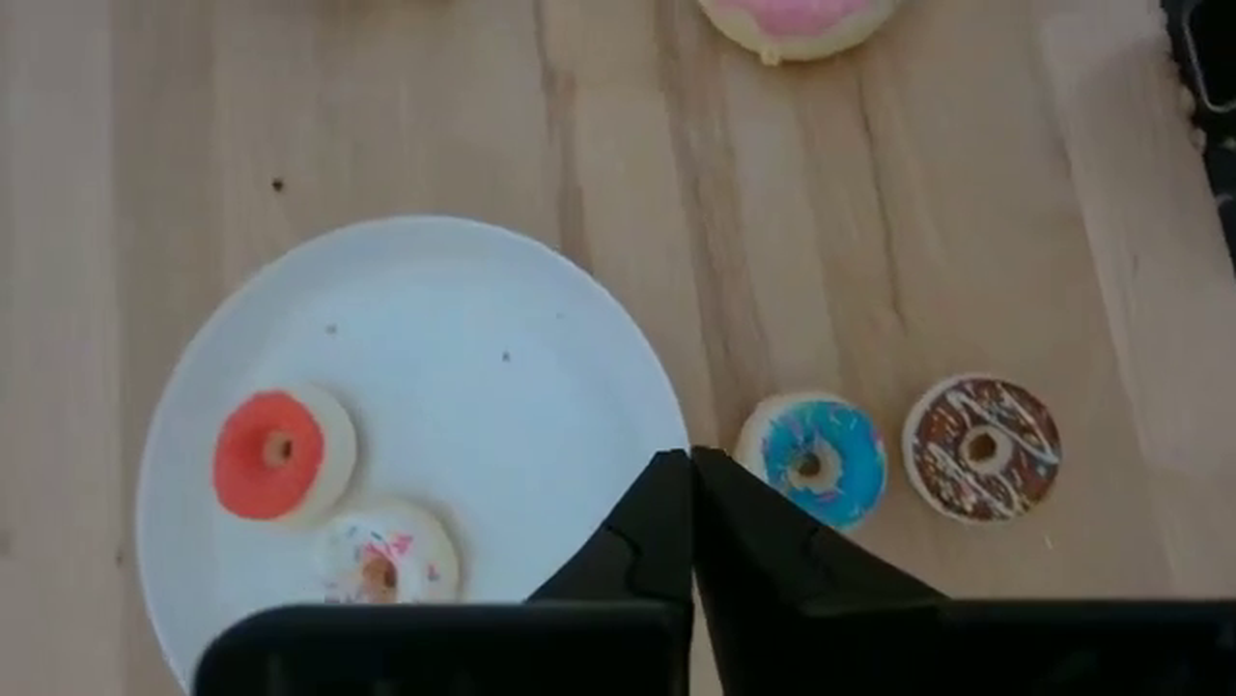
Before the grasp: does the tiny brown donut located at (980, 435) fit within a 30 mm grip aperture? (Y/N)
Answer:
N
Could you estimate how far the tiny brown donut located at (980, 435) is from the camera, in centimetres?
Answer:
approx. 20 cm
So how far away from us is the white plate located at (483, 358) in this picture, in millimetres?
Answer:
approx. 229 mm
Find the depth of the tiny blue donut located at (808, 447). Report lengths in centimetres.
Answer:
approx. 20 cm
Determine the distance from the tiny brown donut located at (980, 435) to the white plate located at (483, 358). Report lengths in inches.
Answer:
approx. 7 in
